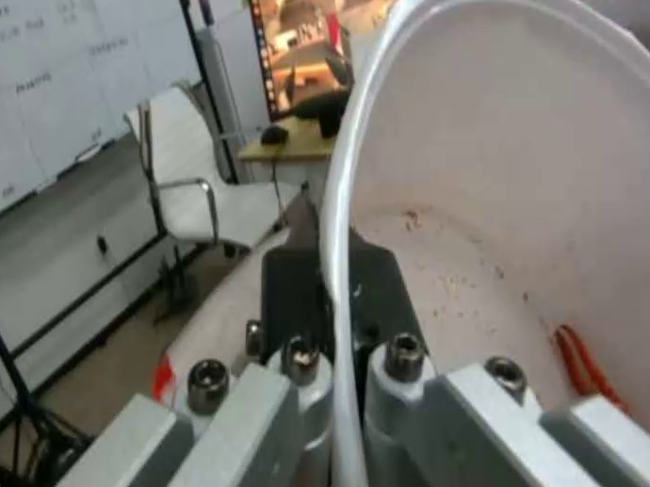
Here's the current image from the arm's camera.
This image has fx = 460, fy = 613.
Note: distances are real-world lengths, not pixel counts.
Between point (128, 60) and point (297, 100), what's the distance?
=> 1.93 m
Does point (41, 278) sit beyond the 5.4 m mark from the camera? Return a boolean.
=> false
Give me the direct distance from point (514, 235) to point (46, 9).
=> 2.79 m
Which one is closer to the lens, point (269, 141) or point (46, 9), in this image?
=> point (269, 141)
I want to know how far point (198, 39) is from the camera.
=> 3.21 m
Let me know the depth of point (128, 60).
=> 2.74 m
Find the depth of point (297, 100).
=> 1.29 m
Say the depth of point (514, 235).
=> 0.24 m
